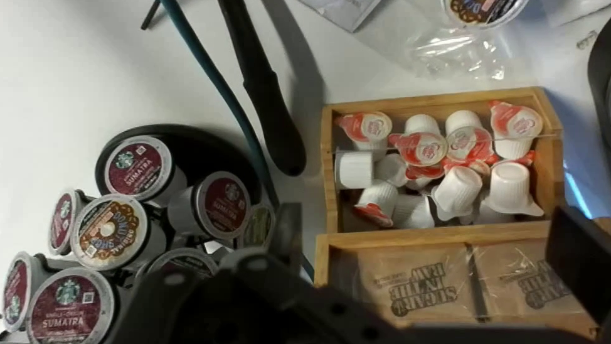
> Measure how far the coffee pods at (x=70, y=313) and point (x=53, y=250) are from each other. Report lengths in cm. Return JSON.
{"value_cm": 10.3}
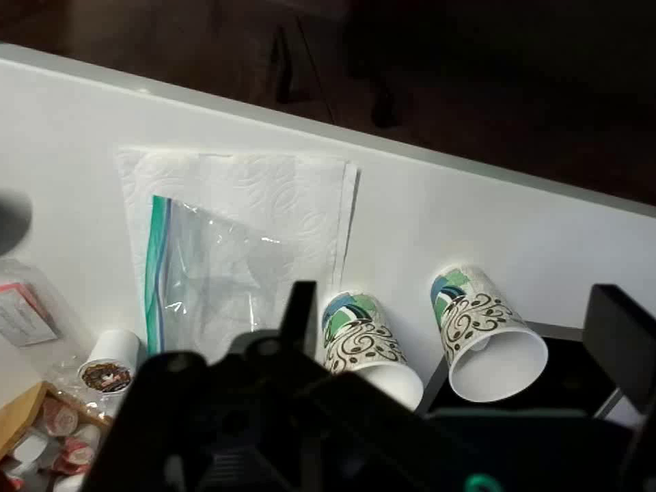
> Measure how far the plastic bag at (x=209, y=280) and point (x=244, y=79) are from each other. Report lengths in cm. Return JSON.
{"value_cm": 81.2}
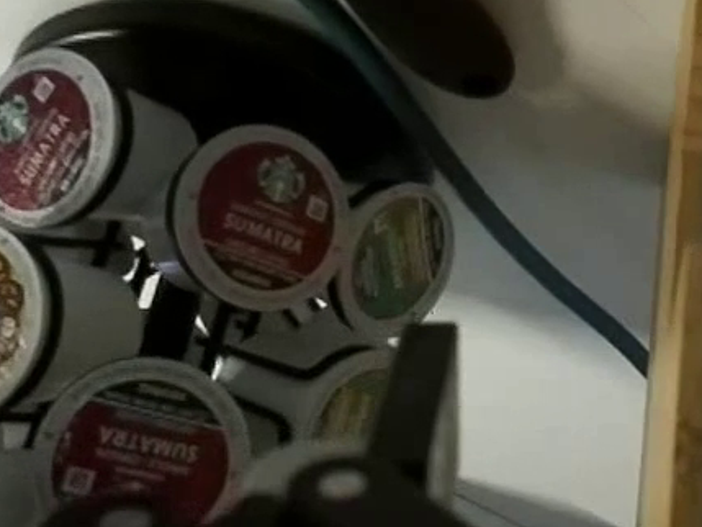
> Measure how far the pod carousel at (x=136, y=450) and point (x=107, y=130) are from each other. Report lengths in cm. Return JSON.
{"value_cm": 9.1}
